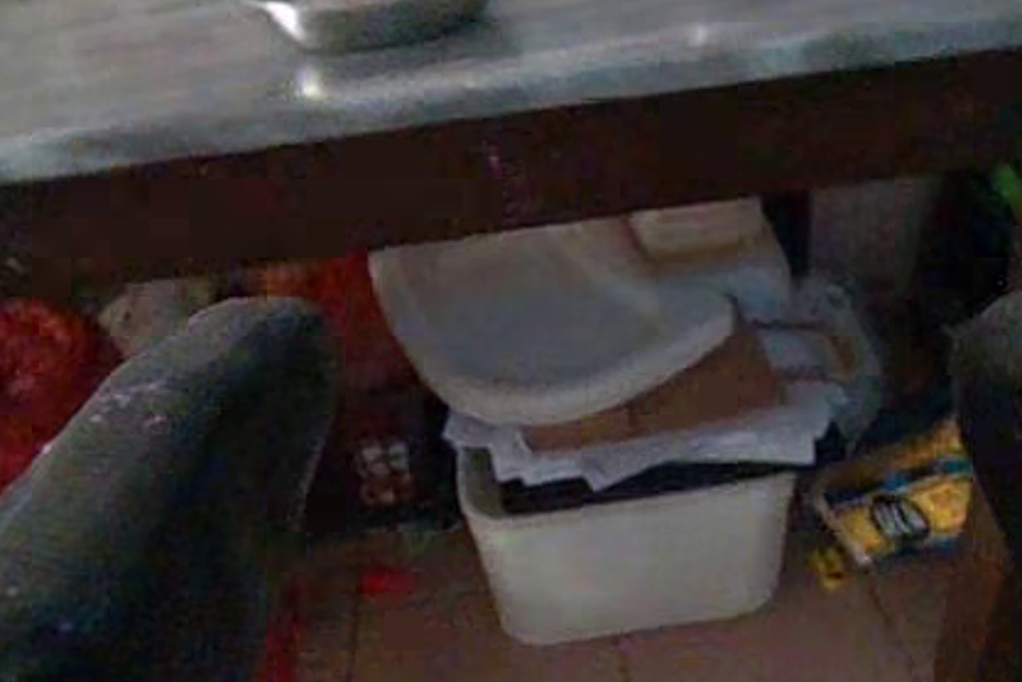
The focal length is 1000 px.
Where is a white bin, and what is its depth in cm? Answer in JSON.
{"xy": [692, 555], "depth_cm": 96.1}
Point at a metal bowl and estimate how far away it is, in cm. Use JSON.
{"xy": [371, 1], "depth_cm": 43.3}
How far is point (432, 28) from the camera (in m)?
0.453
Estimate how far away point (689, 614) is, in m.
1.020
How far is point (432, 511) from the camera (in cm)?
113.9
